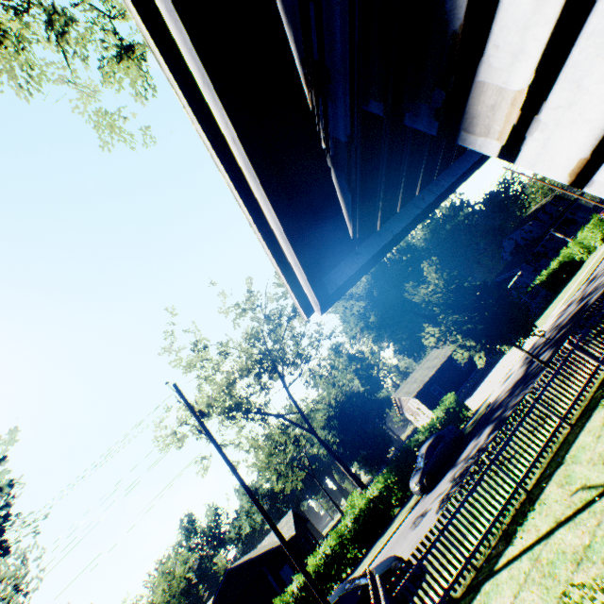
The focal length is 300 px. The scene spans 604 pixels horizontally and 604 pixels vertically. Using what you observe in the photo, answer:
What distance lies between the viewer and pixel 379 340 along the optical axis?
6372 centimetres

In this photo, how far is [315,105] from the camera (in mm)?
1607

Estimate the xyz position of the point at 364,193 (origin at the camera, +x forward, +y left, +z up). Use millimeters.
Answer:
(1923, -400, 688)

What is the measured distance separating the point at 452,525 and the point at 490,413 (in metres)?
13.6

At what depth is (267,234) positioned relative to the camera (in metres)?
1.79

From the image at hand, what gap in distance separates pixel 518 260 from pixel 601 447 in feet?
187

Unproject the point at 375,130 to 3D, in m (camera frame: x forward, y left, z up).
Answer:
(1.62, -0.39, 0.92)

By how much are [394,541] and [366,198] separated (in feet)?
68.6

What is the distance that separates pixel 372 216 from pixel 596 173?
133cm

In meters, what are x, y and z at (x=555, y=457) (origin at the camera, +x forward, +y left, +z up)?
(8.62, -7.23, -4.43)

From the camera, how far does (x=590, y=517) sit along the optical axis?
5859mm

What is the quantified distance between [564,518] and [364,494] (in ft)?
61.8

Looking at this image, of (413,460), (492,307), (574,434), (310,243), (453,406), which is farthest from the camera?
(453,406)

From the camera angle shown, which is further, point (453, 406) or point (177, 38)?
point (453, 406)

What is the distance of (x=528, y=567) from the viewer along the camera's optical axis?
632 cm

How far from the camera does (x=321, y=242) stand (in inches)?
81.5

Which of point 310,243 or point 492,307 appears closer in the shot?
point 310,243

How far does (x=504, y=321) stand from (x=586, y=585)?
9.94 meters

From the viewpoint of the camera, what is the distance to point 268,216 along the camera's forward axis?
172 cm

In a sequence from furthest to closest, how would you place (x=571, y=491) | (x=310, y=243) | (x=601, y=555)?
(x=571, y=491)
(x=601, y=555)
(x=310, y=243)

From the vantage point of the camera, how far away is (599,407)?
8.41 meters

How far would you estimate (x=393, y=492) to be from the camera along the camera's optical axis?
2239 centimetres
